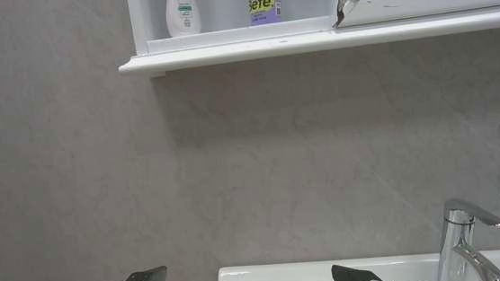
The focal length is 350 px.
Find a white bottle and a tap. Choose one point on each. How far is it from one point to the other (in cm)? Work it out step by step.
White bottle: pixel (183, 15), depth ≈ 49.9 cm
Tap: pixel (459, 253), depth ≈ 52.9 cm
Gap across the image ≈ 53.8 cm
Depth gap = 52.9 − 49.9 = 3.0 cm
Straight-line distance = √(gap across the image² + depth gap²) = √(53.8² + 3.0²) = 53.9 cm
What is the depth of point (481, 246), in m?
0.602
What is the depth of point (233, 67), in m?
0.560
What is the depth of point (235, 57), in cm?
44.8
